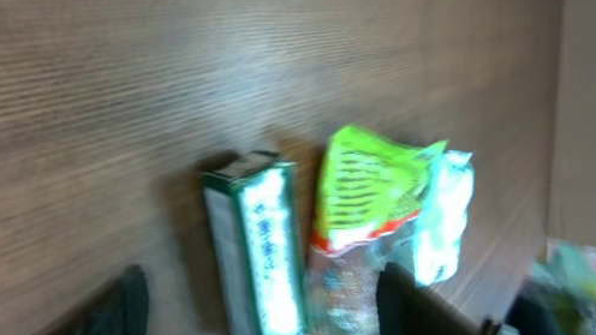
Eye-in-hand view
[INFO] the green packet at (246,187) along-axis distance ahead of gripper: 2.6 inches
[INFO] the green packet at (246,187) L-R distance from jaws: left by 0.3 inches
